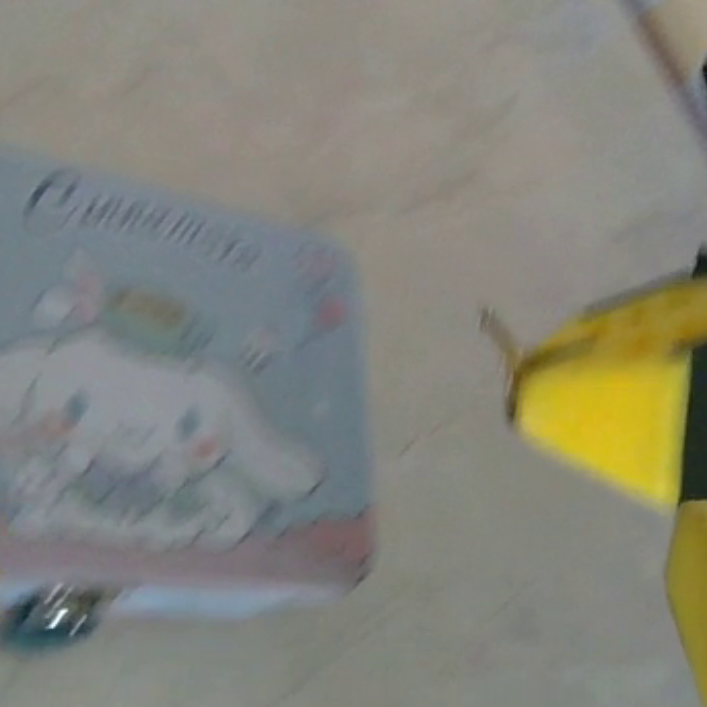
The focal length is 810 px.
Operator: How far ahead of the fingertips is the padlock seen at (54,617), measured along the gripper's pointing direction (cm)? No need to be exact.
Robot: Approximately 10 cm.
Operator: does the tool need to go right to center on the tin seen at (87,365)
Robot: Nope.
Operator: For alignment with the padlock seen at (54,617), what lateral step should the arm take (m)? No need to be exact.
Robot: 0.08 m left.
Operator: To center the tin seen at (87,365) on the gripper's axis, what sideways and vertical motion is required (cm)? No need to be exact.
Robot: 7 cm left, 7 cm down.
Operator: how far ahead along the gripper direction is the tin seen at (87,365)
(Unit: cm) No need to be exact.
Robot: Approximately 13 cm.
